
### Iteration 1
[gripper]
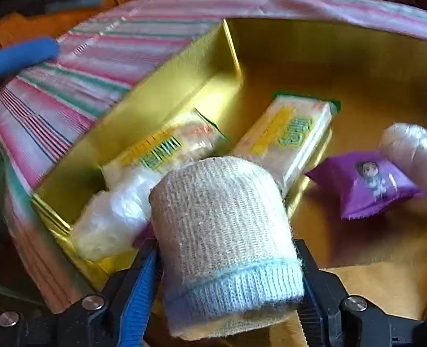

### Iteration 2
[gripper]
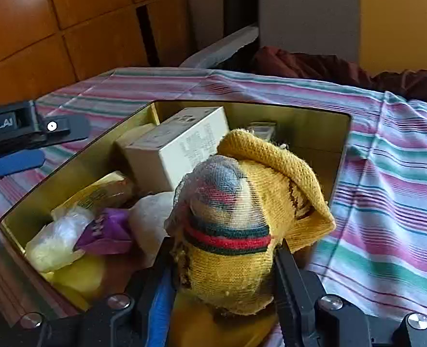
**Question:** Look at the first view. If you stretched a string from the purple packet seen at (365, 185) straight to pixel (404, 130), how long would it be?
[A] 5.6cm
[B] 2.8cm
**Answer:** A

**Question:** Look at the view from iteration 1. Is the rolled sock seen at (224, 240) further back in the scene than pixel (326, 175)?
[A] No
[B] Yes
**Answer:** A

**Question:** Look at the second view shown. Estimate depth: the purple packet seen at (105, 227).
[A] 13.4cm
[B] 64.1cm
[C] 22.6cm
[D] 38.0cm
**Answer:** C

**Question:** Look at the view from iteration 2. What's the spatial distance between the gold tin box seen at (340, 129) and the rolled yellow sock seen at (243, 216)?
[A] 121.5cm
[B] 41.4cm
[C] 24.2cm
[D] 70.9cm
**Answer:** C

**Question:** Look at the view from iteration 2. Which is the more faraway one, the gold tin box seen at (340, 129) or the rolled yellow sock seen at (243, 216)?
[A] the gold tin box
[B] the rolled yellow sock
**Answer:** A

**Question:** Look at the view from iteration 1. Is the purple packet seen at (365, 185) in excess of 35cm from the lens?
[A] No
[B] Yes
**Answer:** A

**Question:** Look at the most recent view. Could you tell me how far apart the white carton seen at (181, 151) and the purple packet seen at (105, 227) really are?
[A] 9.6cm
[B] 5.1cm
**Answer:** A

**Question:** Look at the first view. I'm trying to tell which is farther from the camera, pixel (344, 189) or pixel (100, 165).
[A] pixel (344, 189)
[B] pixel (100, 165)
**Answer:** B

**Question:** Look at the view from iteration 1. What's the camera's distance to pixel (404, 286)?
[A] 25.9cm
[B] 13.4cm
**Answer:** B

